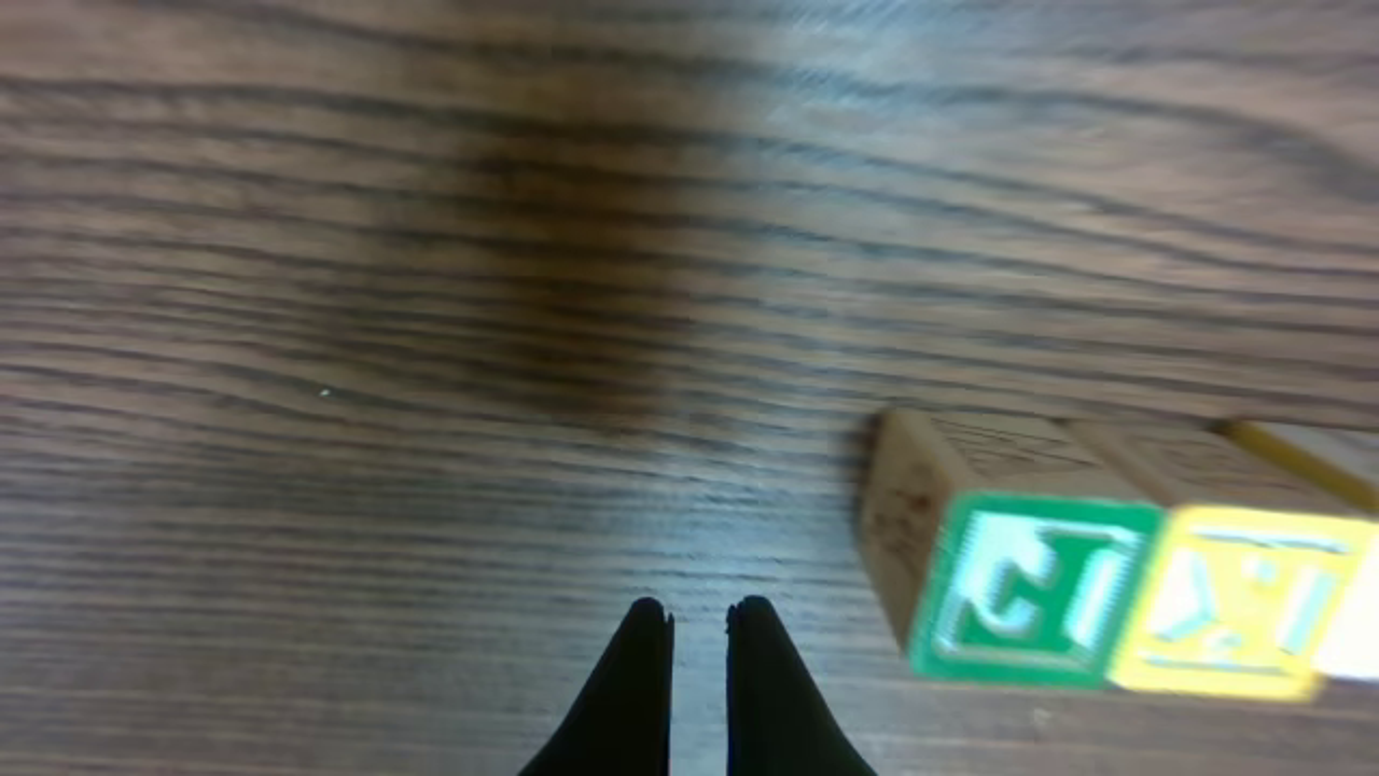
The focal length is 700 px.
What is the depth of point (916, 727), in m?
0.139
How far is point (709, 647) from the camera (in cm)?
13.1
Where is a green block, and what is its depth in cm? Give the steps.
Pixel: (1037, 570)
Edge pixels: (927, 582), (1131, 597)
Size in pixels = √((1131 - 927)² + (597 - 582)²) = 205 px
Real size ≈ 2.8 cm
Depth = focal length · real size / size in pixels = 700 · 2.8 / 205 = 9.6 cm
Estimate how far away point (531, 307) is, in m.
0.109
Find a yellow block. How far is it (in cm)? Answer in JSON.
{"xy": [1252, 570], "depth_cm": 9.2}
